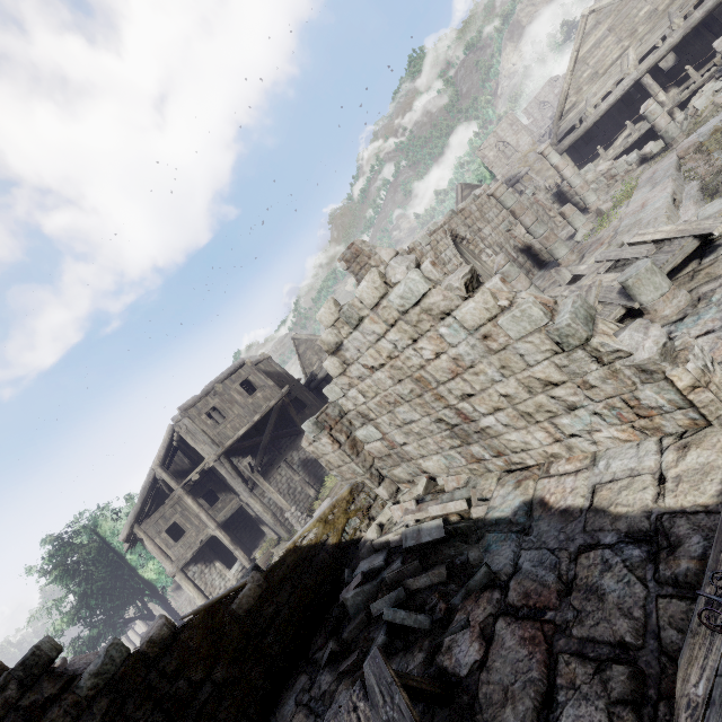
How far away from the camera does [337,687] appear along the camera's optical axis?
17.5 ft

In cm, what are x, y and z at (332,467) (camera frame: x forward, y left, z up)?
(930, 74, -275)

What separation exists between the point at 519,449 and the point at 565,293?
18.0 ft

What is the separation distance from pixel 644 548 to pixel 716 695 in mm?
1326

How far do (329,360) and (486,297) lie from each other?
3490 mm

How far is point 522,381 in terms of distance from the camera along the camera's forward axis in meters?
5.03

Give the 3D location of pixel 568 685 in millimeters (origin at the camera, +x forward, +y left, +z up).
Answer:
(3143, -1802, -2823)

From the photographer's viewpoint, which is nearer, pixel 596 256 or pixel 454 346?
pixel 454 346

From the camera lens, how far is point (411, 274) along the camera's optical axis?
4.95 m

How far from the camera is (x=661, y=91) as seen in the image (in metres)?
17.4

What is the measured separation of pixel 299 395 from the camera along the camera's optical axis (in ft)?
78.5

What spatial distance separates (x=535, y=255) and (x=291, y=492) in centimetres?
1817

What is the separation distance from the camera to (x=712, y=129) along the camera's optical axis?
11.9 metres

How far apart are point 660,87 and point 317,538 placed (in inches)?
1044

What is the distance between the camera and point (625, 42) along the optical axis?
740 inches

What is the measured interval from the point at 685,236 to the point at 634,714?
7.47m

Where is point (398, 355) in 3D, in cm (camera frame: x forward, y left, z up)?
(610, -64, 9)

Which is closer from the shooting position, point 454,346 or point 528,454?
point 454,346

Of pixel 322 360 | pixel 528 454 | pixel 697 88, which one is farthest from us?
pixel 322 360

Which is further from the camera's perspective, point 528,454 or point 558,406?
point 528,454

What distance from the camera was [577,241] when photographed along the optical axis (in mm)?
15445

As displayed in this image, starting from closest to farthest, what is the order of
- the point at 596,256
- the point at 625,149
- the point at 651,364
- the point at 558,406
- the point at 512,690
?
the point at 512,690 → the point at 651,364 → the point at 558,406 → the point at 596,256 → the point at 625,149

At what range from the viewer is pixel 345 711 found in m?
3.52
